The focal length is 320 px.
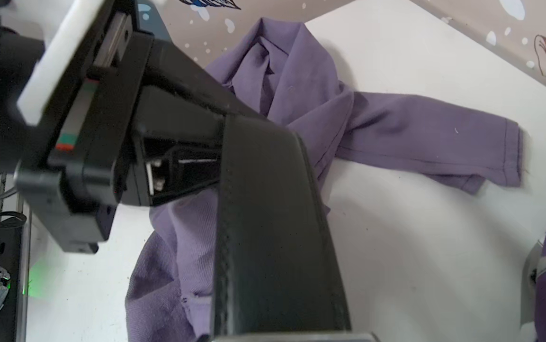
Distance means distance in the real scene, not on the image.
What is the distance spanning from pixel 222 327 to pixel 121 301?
350 mm

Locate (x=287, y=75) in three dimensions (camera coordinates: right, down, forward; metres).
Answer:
(0.021, -0.124, 0.441)

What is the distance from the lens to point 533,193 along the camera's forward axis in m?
0.343

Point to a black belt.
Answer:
(272, 231)

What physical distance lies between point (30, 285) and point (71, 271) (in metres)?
0.051

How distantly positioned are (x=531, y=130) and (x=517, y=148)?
0.183 feet

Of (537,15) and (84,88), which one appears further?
(537,15)

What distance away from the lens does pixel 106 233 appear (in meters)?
0.145

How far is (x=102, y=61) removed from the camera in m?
0.134

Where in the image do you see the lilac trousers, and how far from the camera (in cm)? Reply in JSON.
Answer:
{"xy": [400, 123], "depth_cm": 41.2}

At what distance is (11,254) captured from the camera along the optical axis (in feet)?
1.358

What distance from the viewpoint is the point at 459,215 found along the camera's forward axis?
345mm

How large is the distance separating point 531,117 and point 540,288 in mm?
245

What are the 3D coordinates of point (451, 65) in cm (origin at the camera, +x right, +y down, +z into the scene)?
(27.6, -15.2, 47.8)

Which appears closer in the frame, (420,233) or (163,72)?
(163,72)

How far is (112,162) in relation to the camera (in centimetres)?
11.2

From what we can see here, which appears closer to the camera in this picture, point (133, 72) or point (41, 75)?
point (41, 75)

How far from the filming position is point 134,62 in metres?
0.136

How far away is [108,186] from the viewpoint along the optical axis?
0.112 metres
